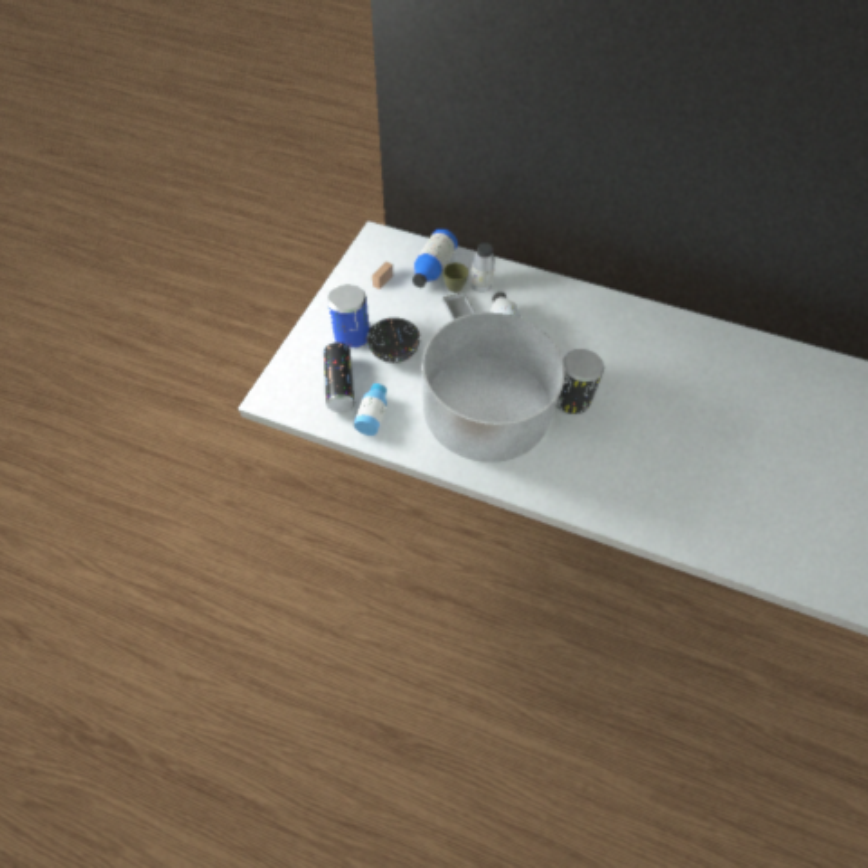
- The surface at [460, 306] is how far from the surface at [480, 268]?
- Around 3.4 inches.
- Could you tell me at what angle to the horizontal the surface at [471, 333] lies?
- Around 89 degrees.
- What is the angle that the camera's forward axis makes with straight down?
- Around 33 degrees.
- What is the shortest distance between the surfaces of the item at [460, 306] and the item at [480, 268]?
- Around 1.1 inches.
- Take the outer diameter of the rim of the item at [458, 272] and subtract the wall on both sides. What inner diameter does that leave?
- Around 1.9 inches.
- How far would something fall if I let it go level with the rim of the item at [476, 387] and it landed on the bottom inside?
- Around 4.7 inches.
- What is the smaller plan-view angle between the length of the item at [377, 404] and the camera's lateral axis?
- Around 77 degrees.
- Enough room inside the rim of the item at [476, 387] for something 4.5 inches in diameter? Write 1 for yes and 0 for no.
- 1
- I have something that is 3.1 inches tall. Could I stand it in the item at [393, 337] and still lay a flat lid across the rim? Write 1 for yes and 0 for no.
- 0
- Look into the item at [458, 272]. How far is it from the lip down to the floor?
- Around 1.5 inches.
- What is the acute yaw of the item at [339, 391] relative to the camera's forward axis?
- Around 9 degrees.
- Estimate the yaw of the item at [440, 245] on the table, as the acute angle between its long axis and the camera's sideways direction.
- Around 66 degrees.
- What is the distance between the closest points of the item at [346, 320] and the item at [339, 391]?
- Around 0.7 inches.
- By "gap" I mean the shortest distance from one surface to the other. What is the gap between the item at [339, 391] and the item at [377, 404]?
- Around 0.5 inches.
